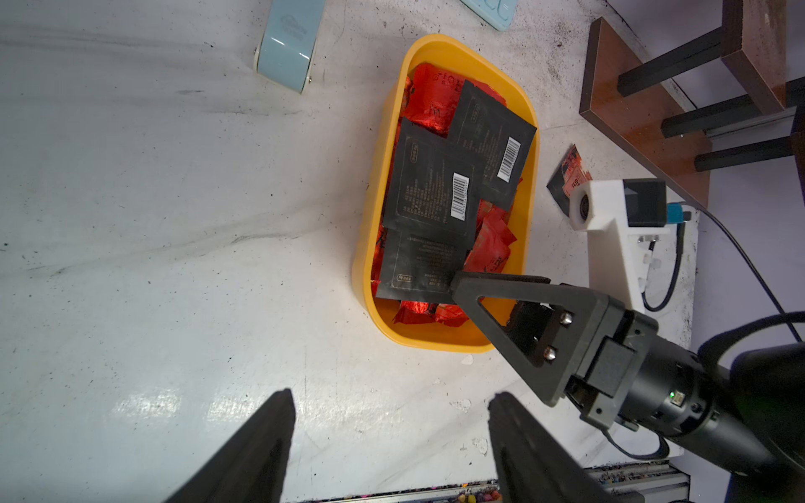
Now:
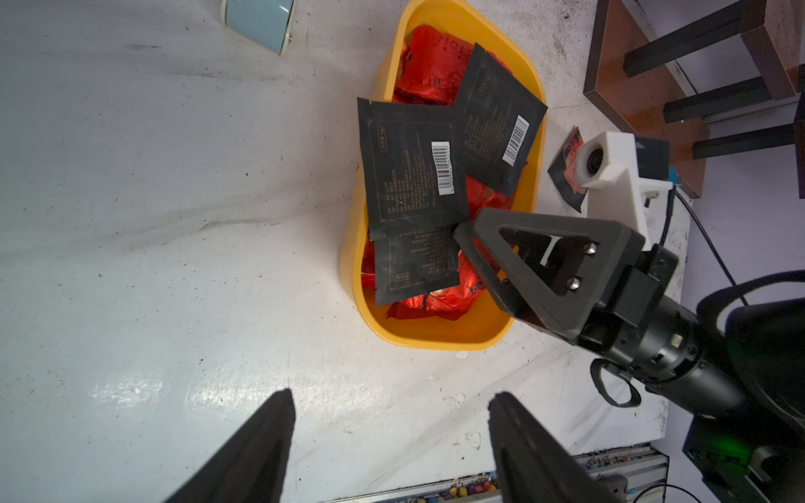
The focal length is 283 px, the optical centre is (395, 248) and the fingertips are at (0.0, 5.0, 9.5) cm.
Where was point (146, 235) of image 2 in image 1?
[187, 248]
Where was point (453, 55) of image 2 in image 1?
[451, 88]
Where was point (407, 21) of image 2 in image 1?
[410, 60]
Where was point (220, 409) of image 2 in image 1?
[245, 404]
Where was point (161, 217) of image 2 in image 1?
[199, 233]
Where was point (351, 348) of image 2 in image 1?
[362, 352]
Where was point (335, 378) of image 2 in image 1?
[347, 379]
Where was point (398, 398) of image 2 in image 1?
[406, 400]
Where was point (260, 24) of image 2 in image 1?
[284, 68]
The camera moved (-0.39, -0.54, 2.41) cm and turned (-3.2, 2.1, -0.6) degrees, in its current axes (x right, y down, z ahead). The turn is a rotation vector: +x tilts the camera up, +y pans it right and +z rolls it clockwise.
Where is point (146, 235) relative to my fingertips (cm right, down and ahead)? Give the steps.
Match in image 1: (187, 248)
Lens distortion: small
Without the rotation = (187, 248) rotated by (3.2, -2.1, 0.6) degrees = (170, 230)
Disparity in x = 170 - 146 = 24 px
Pixels from centre = 170 - 395 = -225 px
Depth = (focal length · move right - pixels from centre · move ahead) / disparity = (283 · (-0.39) - (-225) · 2.41) / 24 = (-110.37 - (-542.25)) / 24 = 431.88 / 24 = 18.0 cm
Right of the camera = (x - centre x) · depth / focal length = (146 - 395) · 18.0 / 283 = -15.8 cm
Down from the camera = (y - centre y) · depth / focal length = (235 - 248) · 18.0 / 283 = -0.8 cm
Offset = (right, down, depth) - fingertips = (-15.8, -0.8, 18.0) - (0.0, 5.0, 9.5) = (-15.8, -5.8, 8.5) cm
Would the fingertips close on that exact spot? no
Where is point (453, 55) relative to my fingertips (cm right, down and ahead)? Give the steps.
Match in image 1: (451, 88)
Lens distortion: small
Without the rotation = (451, 88) rotated by (3.2, -2.1, 0.6) degrees = (444, 68)
Disparity in y = 68 - 55 = 13 px
Pixels from centre = 68 - 248 = -180 px
Depth = (focal length · move down - pixels from centre · move ahead) / disparity = (283 · (-0.54) - (-180) · 2.41) / 13 = (-152.82 - (-433.8)) / 13 = 280.98 / 13 = 21.6 cm
Right of the camera ≈ 4.4 cm
Down from the camera ≈ -13.8 cm
Offset = (right, down, depth) - fingertips = (4.4, -13.8, 21.6) - (0.0, 5.0, 9.5) = (4.4, -18.8, 12.1) cm
Would the fingertips close on that exact spot? no
